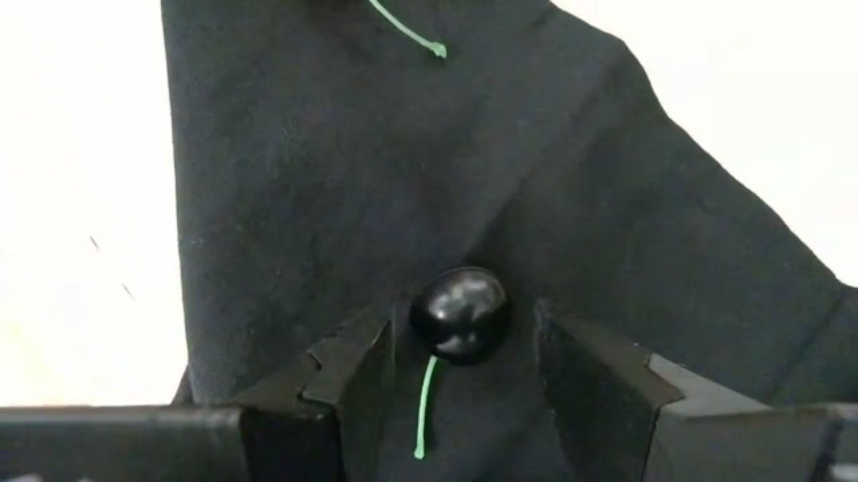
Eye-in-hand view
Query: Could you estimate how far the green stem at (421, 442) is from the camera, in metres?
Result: 0.120 metres
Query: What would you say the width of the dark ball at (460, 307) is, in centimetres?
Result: 2.3 centimetres
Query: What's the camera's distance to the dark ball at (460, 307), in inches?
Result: 4.1 inches
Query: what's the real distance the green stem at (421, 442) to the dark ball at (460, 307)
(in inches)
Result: 1.7 inches
